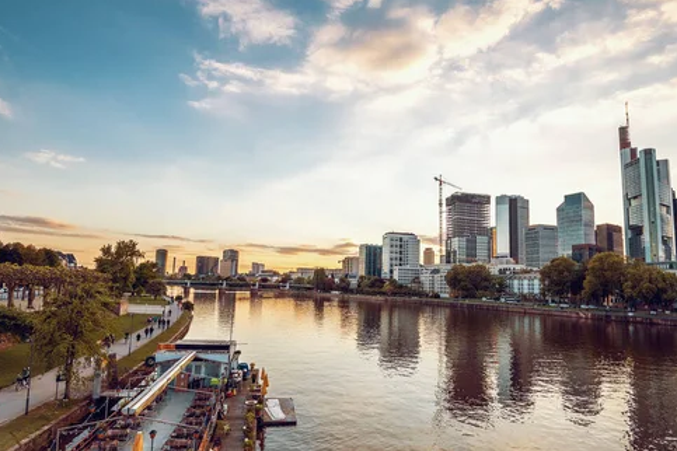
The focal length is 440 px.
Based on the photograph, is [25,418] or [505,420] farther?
[505,420]

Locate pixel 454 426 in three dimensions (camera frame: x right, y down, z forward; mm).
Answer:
(9134, 15832, 33811)

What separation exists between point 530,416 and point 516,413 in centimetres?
116

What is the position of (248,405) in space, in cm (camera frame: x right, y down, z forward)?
(-692, 1400, 3376)

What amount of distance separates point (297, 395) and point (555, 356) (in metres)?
43.2

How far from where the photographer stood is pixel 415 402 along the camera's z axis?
40.4 meters

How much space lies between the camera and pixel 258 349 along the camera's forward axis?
226 feet

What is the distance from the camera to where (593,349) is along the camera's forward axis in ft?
233

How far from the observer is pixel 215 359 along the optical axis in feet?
122

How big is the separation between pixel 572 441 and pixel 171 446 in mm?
27048

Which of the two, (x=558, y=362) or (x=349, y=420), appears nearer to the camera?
(x=349, y=420)

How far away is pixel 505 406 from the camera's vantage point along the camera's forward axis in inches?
1532

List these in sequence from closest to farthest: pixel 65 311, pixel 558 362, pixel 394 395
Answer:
pixel 65 311 < pixel 394 395 < pixel 558 362

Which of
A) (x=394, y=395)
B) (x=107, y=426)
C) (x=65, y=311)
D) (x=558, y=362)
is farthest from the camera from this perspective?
(x=558, y=362)

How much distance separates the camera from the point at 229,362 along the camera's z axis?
3770cm

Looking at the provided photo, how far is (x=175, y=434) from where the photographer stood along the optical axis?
2446 cm

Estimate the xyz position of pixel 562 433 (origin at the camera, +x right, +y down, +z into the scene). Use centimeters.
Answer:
(1694, 1577, 3236)

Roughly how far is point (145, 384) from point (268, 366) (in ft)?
74.6

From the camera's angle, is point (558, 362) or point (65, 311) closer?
point (65, 311)

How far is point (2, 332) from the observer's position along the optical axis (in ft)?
129

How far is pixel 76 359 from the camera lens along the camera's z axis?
103ft

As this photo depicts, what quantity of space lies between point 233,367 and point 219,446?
18.9 metres

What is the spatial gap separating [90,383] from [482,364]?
45679mm
